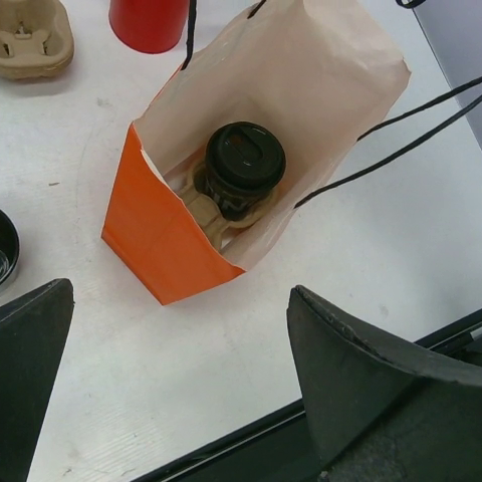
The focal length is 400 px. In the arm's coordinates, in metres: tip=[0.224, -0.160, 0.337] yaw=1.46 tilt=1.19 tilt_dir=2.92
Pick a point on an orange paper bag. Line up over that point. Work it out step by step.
Orange paper bag: at (310, 70)
Going straight down, the gripper lands at: (109, 336)
Offset right in the picture: about 0.146 m
Offset up in the picture: about 0.229 m
Picture right, in the arm's axes = (cos(yaw), sin(yaw)) = (cos(1.46), sin(1.46)) = (0.111, 0.994)
Picture up, in the arm's axes = (-sin(yaw), cos(yaw)) = (-0.994, 0.111)
Move = offset right * picture right + offset up * picture up = 0.146 * (0.111, 0.994) + 0.229 * (-0.994, 0.111) = (-0.211, 0.171) m
Goal = tip + move = (0.224, -0.160) + (-0.211, 0.171) = (0.013, 0.011) m
Distance to move = sqrt((-0.211)^2 + 0.171^2) = 0.272 m
Lined up before moving (within 0.02 m)? 0.272 >= 0.02, so no
